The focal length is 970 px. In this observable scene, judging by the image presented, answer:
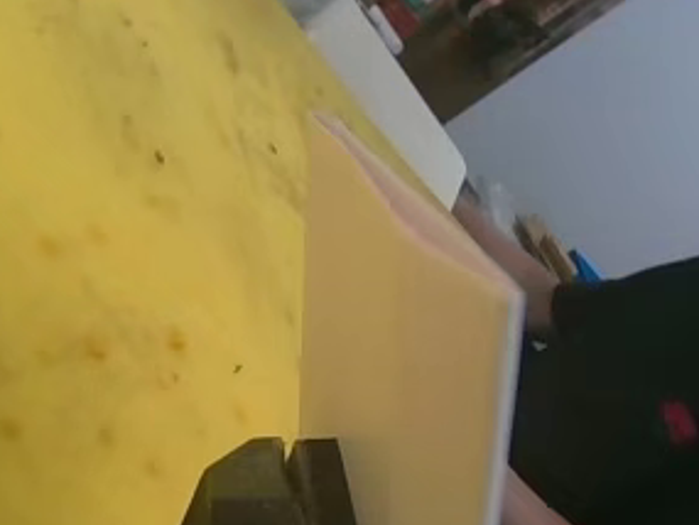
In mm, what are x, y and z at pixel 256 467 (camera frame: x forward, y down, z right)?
(84, 18, -8)

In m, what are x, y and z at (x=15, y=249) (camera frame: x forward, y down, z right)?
(0.177, -0.003, -0.062)

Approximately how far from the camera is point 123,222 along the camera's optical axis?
0.711 feet

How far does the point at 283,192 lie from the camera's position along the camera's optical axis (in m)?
0.30

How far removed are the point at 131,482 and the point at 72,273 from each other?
0.148 feet

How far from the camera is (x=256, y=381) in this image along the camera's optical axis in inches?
8.98

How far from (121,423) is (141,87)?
116mm

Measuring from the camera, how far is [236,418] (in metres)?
0.21

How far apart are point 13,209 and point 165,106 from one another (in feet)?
0.30

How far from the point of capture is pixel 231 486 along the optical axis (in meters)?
0.08

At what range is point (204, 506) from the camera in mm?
75

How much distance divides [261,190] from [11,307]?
134 mm

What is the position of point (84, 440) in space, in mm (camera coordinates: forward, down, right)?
(164, 31, -46)

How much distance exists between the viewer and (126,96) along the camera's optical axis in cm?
25.0

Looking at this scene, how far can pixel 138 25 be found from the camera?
0.28 meters

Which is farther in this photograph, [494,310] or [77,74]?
[77,74]

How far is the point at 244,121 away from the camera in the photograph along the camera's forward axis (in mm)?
312

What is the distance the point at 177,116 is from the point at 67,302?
0.10 m

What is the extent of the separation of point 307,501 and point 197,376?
0.14 m
